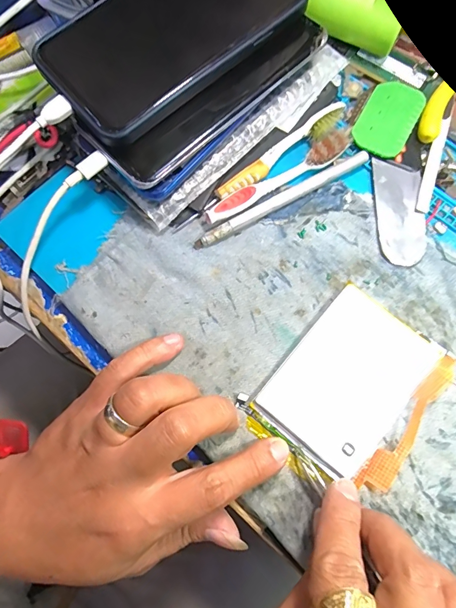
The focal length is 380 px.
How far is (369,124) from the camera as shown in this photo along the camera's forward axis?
0.25m

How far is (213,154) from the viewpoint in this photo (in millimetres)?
238

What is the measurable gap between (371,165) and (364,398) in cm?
15.0

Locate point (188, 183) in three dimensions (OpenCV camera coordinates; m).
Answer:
(-0.024, -0.075, 0.236)

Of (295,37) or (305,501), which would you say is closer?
(305,501)

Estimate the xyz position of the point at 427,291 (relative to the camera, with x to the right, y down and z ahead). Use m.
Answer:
(0.122, -0.008, 0.231)

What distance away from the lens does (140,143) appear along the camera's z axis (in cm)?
22.5

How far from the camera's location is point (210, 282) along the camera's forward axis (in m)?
0.23

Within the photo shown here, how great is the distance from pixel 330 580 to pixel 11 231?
10.42 inches

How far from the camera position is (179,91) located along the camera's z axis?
220 mm

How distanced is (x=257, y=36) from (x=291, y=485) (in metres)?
0.26

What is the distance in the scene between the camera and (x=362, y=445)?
20.3cm

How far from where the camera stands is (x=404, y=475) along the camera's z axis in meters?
0.20

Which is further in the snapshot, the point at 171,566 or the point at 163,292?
the point at 171,566

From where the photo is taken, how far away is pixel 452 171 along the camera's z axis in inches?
9.82

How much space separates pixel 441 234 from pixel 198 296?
15.8cm

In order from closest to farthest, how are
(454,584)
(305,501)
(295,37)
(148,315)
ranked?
(454,584)
(305,501)
(148,315)
(295,37)

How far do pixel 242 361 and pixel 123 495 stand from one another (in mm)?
92

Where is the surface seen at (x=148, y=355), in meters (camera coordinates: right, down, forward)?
(-0.044, 0.028, 0.209)

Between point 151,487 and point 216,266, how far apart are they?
12.8cm

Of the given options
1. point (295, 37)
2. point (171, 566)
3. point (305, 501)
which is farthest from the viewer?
point (171, 566)

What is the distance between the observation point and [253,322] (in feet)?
0.75

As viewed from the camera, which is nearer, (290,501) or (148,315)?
(290,501)
